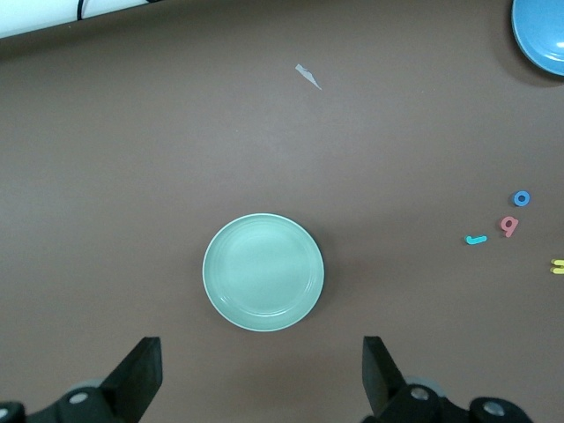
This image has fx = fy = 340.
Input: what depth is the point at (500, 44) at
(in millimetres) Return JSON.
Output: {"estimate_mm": 526}
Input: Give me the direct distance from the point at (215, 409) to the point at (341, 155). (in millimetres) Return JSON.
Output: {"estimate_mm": 499}
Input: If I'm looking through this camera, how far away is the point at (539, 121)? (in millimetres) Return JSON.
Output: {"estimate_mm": 537}
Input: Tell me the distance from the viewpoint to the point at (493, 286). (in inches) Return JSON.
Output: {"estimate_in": 22.4}
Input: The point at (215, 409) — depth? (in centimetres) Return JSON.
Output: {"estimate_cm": 60.9}
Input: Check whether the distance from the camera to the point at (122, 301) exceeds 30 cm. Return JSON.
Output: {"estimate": true}
